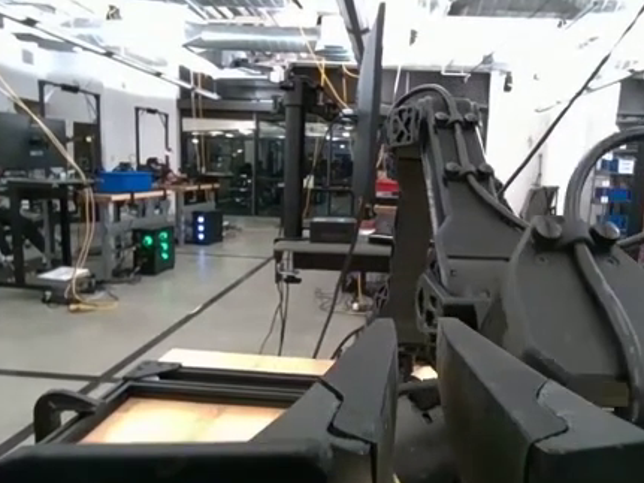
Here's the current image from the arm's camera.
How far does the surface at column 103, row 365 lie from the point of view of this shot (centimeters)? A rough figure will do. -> Approximately 280 centimeters.
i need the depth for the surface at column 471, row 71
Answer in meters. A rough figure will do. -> Approximately 4.83 meters.
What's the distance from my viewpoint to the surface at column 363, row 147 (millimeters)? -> Approximately 1214 millimeters.
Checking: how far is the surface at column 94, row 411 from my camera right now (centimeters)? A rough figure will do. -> Approximately 60 centimeters.
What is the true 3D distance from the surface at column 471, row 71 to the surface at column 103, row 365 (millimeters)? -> Approximately 4186 millimeters.
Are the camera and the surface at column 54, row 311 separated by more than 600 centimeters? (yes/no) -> No.
